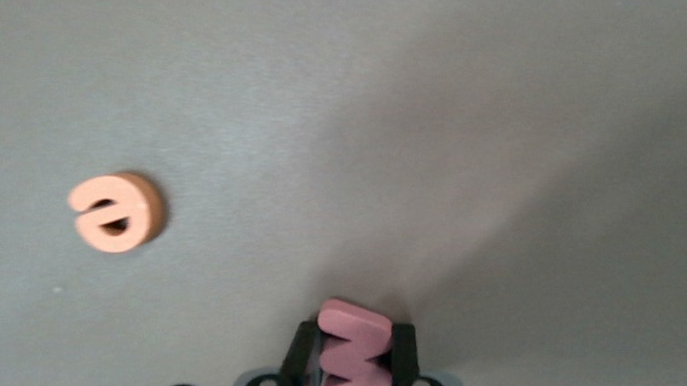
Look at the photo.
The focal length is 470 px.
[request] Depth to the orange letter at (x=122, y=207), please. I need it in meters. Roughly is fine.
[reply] 0.15 m.
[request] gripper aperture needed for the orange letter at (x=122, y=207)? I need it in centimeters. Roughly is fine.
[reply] 3 cm.
